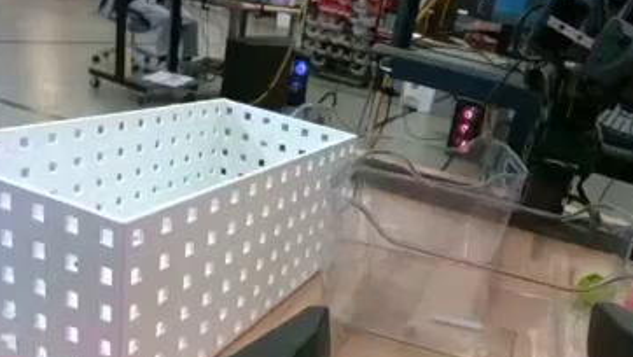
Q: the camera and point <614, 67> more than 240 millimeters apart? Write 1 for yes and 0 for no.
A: 1
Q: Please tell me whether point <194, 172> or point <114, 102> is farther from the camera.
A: point <114, 102>
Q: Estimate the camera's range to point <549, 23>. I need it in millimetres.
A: about 515 millimeters
